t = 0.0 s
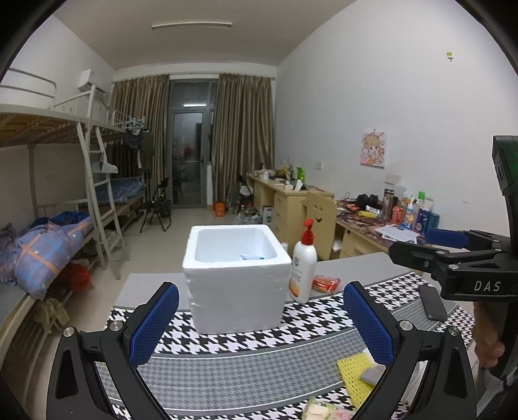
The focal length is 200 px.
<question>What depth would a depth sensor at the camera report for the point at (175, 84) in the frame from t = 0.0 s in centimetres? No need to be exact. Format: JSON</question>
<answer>{"answer_cm": 291}</answer>
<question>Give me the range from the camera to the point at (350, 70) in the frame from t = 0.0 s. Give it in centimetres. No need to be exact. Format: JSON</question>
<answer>{"answer_cm": 141}</answer>
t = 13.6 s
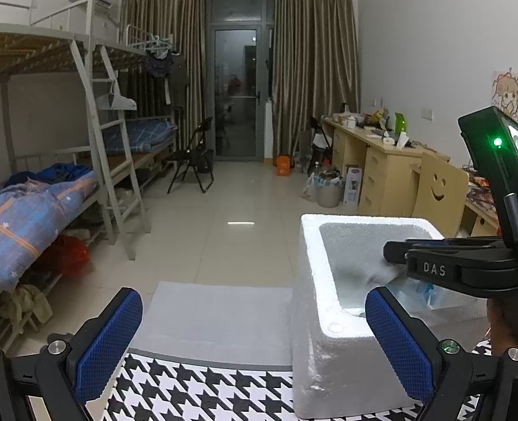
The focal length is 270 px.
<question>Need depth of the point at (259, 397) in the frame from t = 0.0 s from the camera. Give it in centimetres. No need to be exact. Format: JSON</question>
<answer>{"answer_cm": 22}</answer>
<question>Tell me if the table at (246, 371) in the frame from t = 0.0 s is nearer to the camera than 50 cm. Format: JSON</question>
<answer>{"answer": true}</answer>
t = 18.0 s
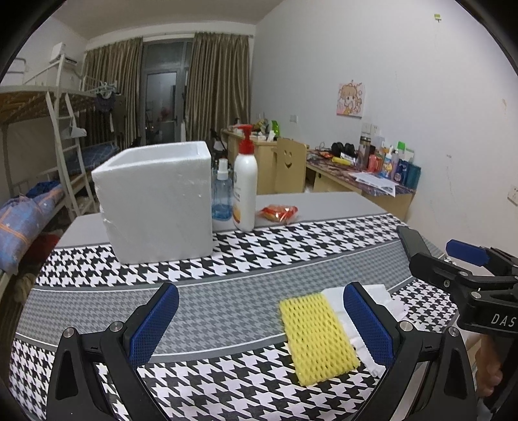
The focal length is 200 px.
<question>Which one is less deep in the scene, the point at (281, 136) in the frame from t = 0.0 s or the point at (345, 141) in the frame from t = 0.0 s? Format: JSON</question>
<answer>{"answer": "point at (345, 141) in the frame from t = 0.0 s"}</answer>
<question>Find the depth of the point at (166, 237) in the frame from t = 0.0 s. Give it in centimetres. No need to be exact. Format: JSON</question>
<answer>{"answer_cm": 248}</answer>
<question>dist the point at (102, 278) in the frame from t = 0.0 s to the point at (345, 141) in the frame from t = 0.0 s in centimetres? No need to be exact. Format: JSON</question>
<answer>{"answer_cm": 276}</answer>
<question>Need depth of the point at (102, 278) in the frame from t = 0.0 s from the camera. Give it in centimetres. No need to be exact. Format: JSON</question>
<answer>{"answer_cm": 143}</answer>
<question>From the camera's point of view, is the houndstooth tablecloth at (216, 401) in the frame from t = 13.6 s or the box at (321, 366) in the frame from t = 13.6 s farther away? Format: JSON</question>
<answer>{"answer": "houndstooth tablecloth"}</answer>
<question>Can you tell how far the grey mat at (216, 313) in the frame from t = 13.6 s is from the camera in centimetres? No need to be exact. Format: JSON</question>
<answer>{"answer_cm": 37}</answer>
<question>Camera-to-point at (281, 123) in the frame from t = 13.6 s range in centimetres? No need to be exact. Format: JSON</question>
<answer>{"answer_cm": 343}</answer>
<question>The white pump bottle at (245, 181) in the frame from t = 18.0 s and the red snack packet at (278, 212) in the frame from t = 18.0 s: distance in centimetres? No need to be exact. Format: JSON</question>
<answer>{"answer_cm": 12}</answer>
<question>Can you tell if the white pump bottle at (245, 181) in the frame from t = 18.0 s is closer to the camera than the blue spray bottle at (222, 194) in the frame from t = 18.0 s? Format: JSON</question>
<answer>{"answer": true}</answer>
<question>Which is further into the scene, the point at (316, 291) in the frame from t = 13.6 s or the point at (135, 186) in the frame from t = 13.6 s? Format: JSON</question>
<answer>{"answer": "point at (135, 186) in the frame from t = 13.6 s"}</answer>
